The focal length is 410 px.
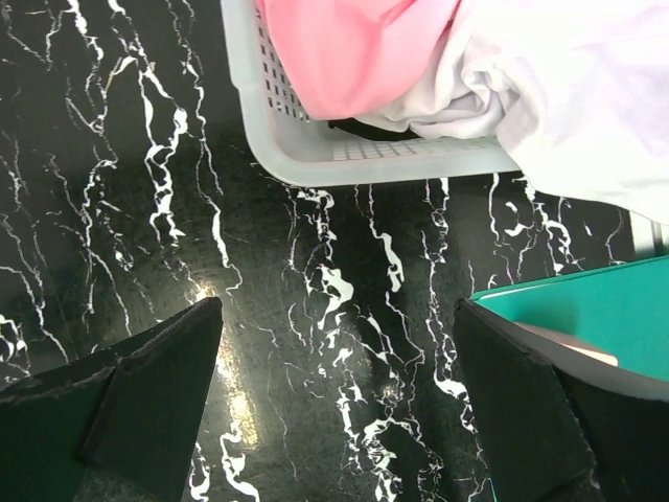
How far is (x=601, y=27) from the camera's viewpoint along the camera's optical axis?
9.26 inches

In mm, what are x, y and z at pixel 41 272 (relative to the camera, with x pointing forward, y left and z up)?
(366, 269, -15)

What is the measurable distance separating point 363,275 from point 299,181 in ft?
0.454

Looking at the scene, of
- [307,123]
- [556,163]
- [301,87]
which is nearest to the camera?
[556,163]

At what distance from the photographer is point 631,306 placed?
14.00 inches

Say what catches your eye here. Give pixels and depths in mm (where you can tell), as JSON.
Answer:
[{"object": "pink t-shirt", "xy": [355, 53], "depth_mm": 265}, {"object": "white t-shirt", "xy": [564, 94], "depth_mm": 230}, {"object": "white mesh basket", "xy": [315, 157]}]

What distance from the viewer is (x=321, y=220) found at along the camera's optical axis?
353mm

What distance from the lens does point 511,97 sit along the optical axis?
0.241 metres

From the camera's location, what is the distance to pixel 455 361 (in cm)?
36.9

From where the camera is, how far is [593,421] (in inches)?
2.65

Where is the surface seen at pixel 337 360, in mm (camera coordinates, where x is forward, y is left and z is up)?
(372, 1, -95)

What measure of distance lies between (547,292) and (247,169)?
28.1 cm

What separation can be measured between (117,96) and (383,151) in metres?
0.236

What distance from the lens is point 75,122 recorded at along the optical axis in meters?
0.346

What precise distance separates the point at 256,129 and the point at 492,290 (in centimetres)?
24.1

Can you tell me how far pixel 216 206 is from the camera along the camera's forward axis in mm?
354

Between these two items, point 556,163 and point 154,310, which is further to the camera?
point 154,310

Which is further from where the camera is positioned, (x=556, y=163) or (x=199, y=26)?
(x=199, y=26)
